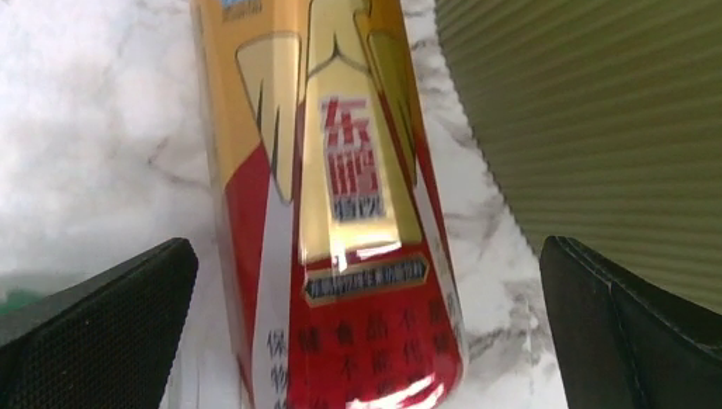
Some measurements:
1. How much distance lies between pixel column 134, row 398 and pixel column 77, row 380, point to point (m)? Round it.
About 0.02 meters.
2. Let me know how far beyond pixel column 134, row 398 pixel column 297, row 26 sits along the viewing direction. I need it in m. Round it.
by 0.05 meters
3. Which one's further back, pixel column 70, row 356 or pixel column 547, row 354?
That's pixel column 547, row 354.
